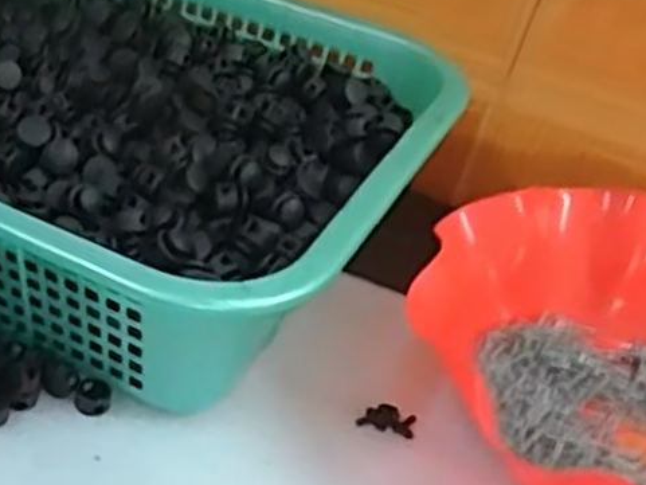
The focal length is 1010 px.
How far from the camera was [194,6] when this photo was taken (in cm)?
65.6

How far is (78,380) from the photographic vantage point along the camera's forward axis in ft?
1.521

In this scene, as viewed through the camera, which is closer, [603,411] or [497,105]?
[603,411]

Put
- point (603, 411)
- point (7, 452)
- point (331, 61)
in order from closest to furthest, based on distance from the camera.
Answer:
point (7, 452)
point (603, 411)
point (331, 61)

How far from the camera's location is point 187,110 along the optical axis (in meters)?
0.538

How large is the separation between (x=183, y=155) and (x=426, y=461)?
18.3cm

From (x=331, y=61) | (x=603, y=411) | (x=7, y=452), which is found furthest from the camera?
(x=331, y=61)

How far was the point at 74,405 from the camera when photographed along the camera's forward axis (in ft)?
1.503

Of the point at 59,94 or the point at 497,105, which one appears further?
the point at 497,105

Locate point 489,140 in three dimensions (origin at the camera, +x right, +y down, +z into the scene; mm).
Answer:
(98, -62, 664)

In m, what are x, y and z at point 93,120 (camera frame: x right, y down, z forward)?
(-0.121, -0.065, 0.527)

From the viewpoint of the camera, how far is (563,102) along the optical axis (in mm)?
644

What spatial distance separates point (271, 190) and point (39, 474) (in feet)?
0.566

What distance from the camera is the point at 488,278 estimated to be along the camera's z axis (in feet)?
1.824

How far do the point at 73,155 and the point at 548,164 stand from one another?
0.318 metres

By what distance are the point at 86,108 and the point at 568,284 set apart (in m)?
0.276

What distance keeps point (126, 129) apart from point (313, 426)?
0.181m

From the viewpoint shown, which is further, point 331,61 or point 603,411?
point 331,61

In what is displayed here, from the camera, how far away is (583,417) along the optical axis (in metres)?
0.522

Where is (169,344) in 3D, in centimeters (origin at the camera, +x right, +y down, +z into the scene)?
(-6.7, 4.5, 43.9)

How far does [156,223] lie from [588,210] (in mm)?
247

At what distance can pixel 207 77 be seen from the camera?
57.6cm

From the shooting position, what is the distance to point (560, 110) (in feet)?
2.124
